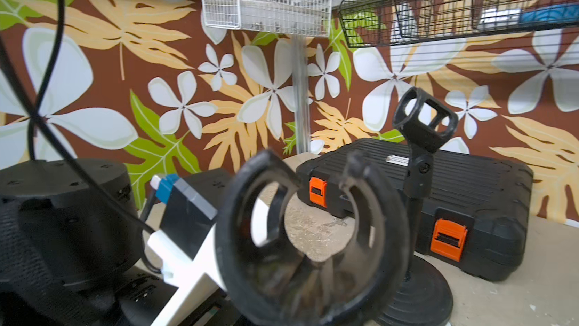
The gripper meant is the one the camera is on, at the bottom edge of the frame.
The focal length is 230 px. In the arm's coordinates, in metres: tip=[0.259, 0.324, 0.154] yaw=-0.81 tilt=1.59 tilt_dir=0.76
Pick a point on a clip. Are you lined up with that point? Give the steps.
Clip: at (305, 311)
Going straight down, the gripper lands at: (313, 325)
Gap right in the image ~ 0.000 m
Gap up in the image ~ -0.022 m (measured in the arm's xy plane; from this camera angle, the point appears above the landing spot)
Image right, in the arm's axes = (cos(yaw), sin(yaw)) = (cos(-0.81), sin(-0.81)) = (0.689, -0.724)
Image up, in the arm's axes = (-sin(yaw), cos(yaw)) = (0.724, 0.689)
Move = gap right * image right + gap up * image up = 0.000 * (0.689, -0.724) + (-0.022) * (0.724, 0.689) = (-0.016, -0.015) m
Target = tip + move = (0.259, 0.324) + (-0.016, -0.015) = (0.243, 0.309) m
Length of the move = sqrt((-0.016)**2 + (-0.015)**2) = 0.022 m
Lined up (within 0.02 m)? 0.022 >= 0.02, so no
